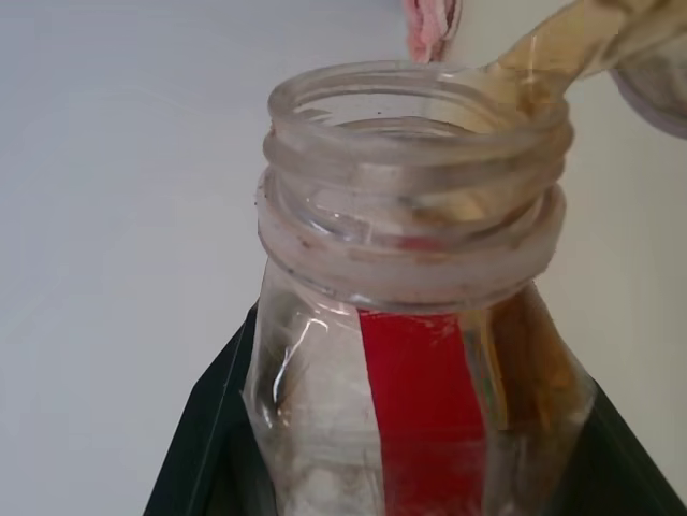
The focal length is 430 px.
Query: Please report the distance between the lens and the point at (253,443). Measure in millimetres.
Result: 62 mm.
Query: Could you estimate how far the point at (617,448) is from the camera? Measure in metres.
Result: 0.066 m.
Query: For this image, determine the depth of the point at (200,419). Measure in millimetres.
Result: 62 mm.
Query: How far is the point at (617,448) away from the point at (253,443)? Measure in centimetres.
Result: 5.7 cm.
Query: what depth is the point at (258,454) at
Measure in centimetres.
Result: 6.2 cm.
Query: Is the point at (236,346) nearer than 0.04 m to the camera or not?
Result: Nope.
